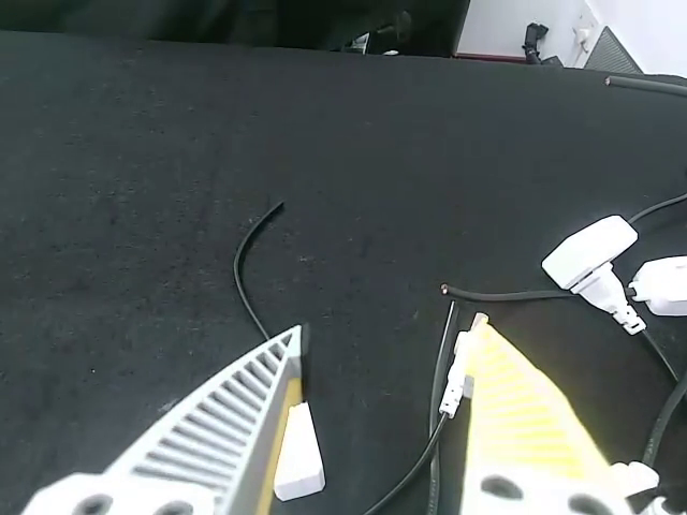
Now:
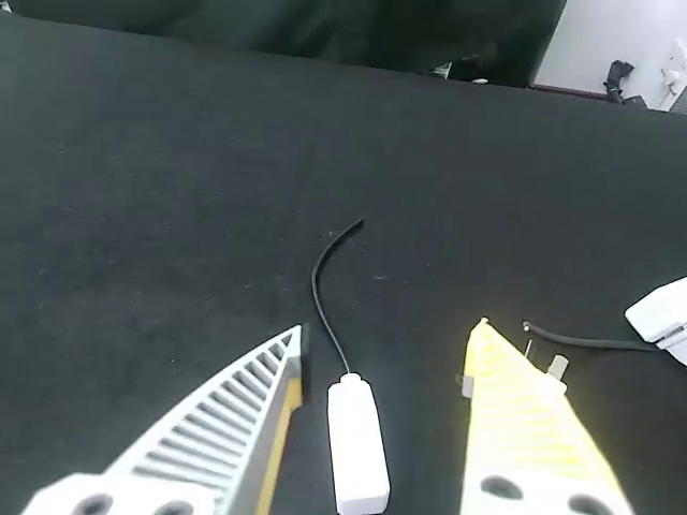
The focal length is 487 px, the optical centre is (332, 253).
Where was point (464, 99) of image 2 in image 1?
[375, 72]
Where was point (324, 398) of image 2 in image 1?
hidden
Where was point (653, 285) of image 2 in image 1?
[564, 235]
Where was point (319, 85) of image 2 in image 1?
[227, 70]
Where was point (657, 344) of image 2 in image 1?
[572, 290]
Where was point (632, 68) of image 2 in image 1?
[547, 29]
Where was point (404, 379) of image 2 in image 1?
[335, 356]
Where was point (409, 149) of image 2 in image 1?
[325, 127]
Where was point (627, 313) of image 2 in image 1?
[544, 264]
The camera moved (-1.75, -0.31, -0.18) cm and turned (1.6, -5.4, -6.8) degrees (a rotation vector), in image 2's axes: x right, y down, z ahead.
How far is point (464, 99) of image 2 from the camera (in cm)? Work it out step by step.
In image 1: (375, 72)
Lens distortion: small
With the camera's turn undone = (375, 72) rotated by (-1.6, 5.4, 6.8) degrees = (442, 94)
Disparity in x = 442 - 464 = -22 px
Pixels from centre = 442 - 332 = 110 px
Depth = (focal length · move right - pixels from centre · move ahead) / disparity = (487 · (-1.75) - 110 · (-0.18)) / (-22) = (-852.25 - (-19.8)) / (-22) = -832.45 / (-22) = 37.8 cm
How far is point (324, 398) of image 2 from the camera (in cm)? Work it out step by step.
In image 1: hidden, so can't triangulate
Depth by eye ≈ 23.0 cm
